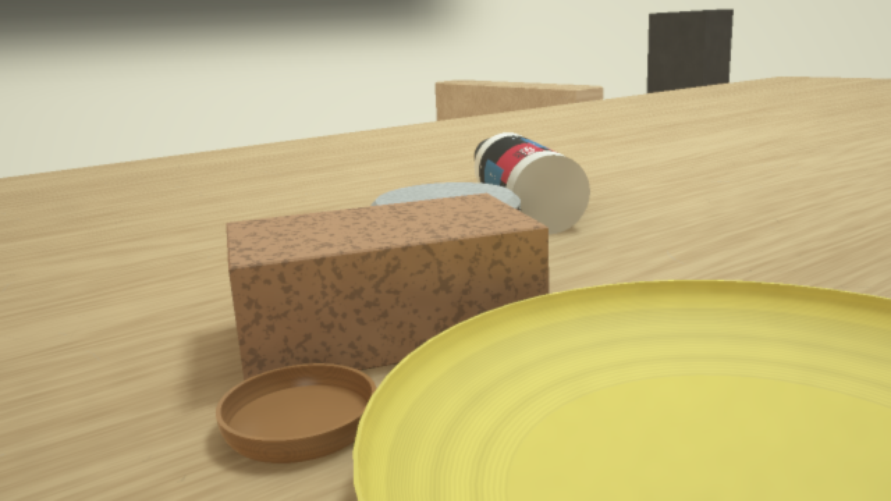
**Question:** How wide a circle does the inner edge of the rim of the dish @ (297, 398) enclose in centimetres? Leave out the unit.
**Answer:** 4.9

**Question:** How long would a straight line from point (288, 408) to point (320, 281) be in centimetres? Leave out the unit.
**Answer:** 4.7

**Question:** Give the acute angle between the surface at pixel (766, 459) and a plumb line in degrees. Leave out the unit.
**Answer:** 90

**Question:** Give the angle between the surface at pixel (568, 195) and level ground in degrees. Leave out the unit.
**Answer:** 90

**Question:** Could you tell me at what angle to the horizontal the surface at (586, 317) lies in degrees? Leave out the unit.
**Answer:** 35

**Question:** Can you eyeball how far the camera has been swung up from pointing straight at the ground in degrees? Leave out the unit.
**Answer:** 73

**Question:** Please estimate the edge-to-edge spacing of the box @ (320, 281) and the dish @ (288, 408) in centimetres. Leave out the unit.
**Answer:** 0.6

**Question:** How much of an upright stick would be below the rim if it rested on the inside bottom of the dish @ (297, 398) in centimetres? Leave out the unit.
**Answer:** 0.7

